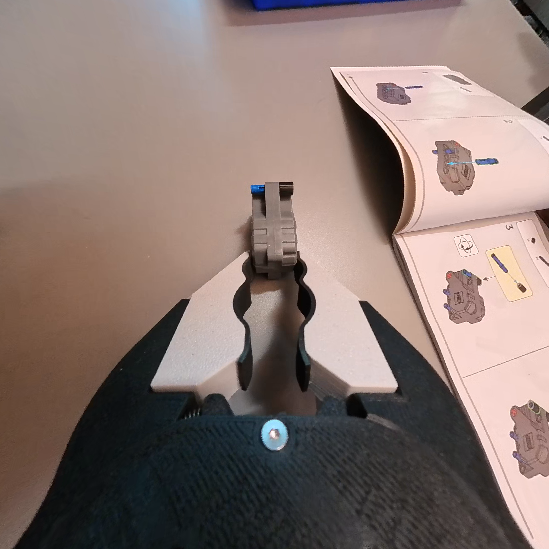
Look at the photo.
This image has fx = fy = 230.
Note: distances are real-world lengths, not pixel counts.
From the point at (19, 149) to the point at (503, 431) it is 14 inches.
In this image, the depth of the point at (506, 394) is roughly 6 inches.
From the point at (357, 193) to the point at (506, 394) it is 6 inches.
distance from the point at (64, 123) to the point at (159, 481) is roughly 9 inches
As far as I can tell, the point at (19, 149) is 6 inches from the camera.
